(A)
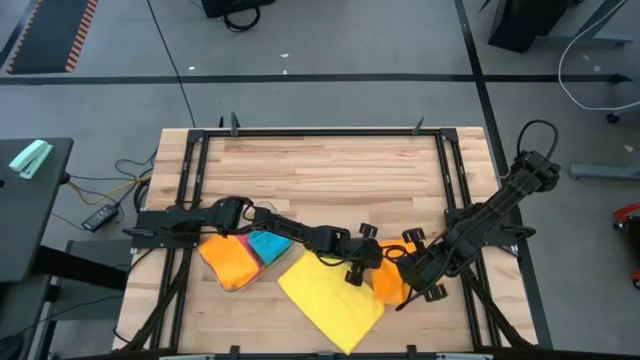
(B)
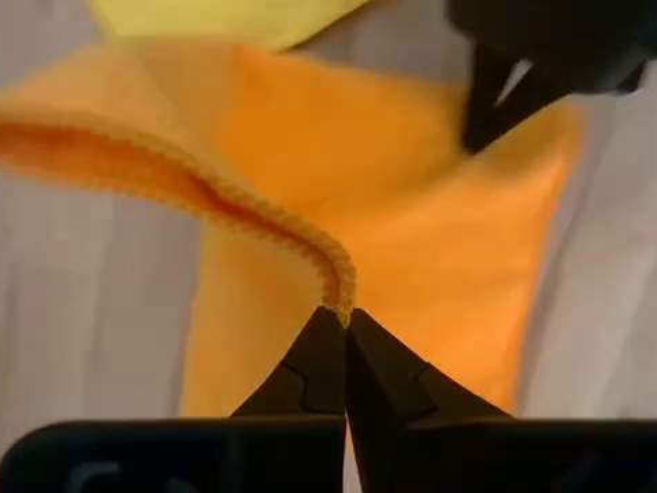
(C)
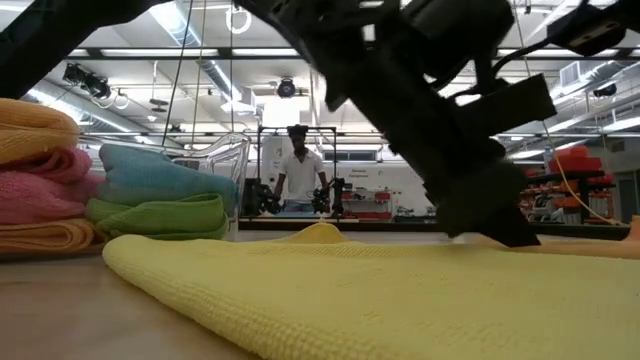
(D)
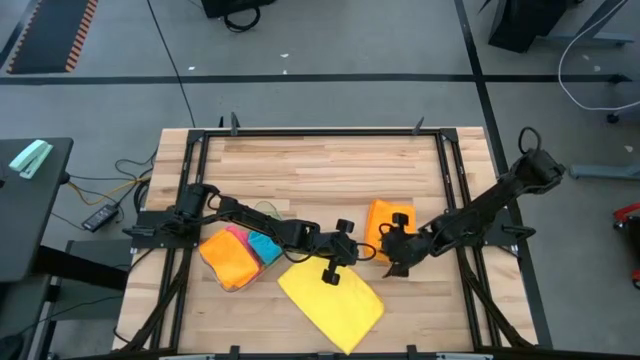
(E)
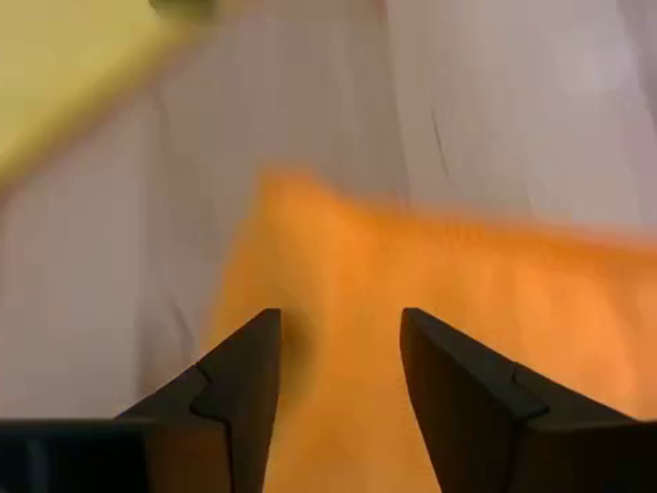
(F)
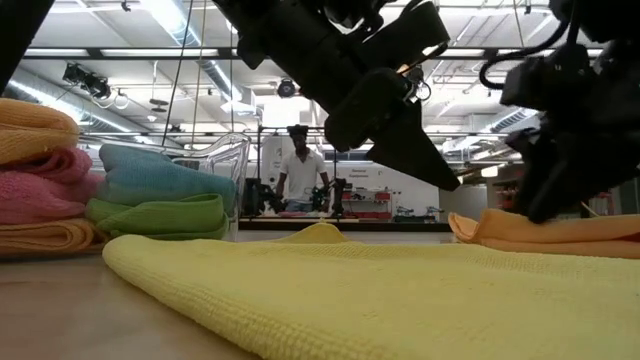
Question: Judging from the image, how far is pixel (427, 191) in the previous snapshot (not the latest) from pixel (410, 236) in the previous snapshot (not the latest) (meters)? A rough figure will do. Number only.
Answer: 0.02

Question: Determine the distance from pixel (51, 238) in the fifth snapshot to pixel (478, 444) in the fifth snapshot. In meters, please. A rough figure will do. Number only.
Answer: 0.13

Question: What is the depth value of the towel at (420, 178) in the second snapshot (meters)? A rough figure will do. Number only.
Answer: 0.23

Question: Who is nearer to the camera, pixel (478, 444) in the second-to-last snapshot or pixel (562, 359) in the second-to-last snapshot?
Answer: pixel (478, 444) in the second-to-last snapshot

